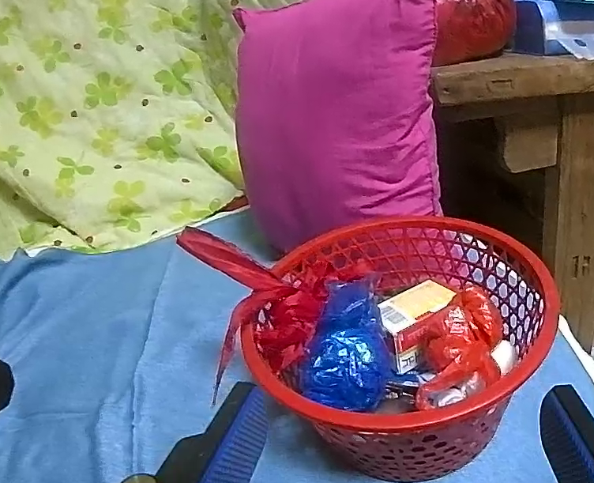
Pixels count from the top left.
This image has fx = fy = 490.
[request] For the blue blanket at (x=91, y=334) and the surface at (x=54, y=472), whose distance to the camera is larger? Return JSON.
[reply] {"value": "blue blanket at (x=91, y=334)"}
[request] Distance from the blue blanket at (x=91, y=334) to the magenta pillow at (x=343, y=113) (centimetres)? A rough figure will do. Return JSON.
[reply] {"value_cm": 51}
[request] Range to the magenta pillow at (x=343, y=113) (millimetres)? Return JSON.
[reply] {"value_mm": 494}
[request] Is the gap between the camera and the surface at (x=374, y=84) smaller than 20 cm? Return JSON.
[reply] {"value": false}
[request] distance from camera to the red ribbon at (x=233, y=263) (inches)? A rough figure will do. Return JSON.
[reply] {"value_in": 16}
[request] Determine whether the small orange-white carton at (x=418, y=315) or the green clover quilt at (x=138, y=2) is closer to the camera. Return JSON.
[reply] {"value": "small orange-white carton"}
